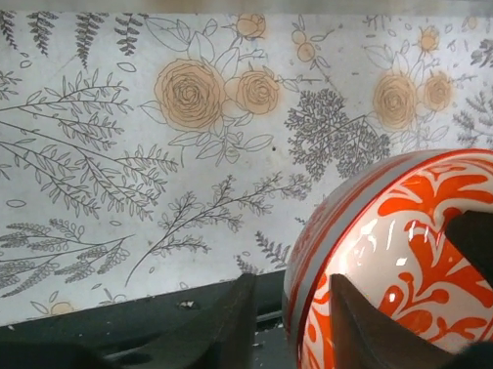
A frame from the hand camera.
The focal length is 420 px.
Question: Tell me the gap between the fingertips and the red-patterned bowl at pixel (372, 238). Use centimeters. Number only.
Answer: 4.6

